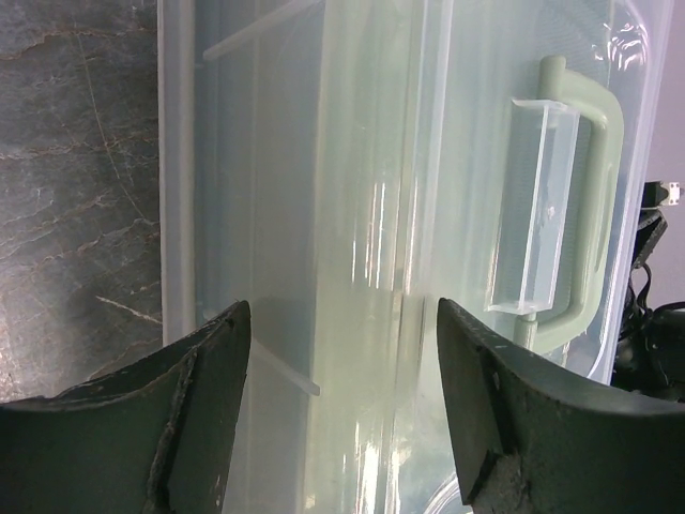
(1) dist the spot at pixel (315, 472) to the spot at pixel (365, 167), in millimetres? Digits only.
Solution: 102
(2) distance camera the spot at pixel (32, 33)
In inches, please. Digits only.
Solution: 9.0
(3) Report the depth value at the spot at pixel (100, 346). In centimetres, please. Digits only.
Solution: 27.4
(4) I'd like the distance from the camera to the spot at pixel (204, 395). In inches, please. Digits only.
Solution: 3.9
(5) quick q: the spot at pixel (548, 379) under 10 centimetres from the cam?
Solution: Yes
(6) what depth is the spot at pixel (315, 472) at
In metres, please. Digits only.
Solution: 0.140
